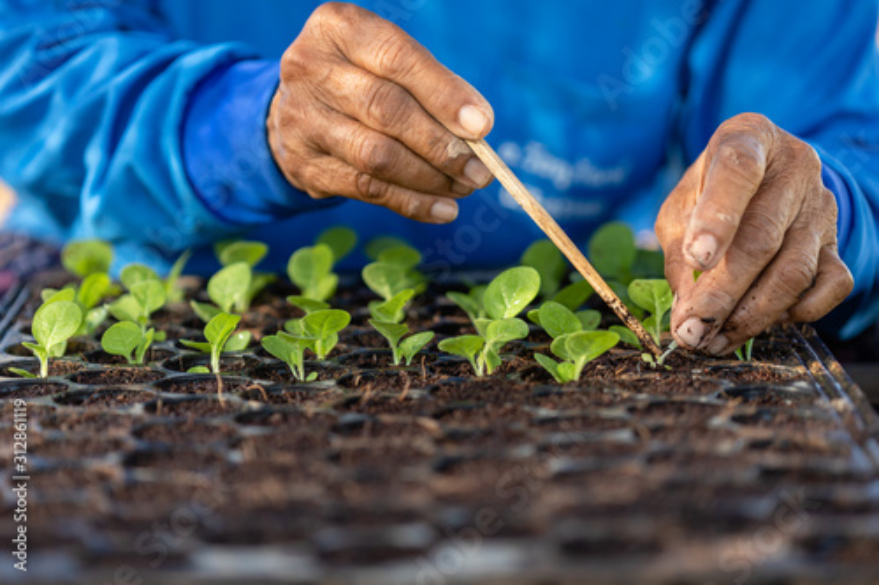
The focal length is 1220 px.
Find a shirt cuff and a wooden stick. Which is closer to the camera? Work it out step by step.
Shirt cuff: pixel (238, 148), depth ≈ 57.3 cm
Wooden stick: pixel (561, 241), depth ≈ 49.2 cm
Comparison: 49.2 < 57.3
Closer: wooden stick
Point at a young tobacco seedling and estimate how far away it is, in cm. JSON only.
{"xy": [498, 320], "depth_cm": 48.4}
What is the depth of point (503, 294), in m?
0.517
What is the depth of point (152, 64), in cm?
60.7
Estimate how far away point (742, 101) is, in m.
0.707
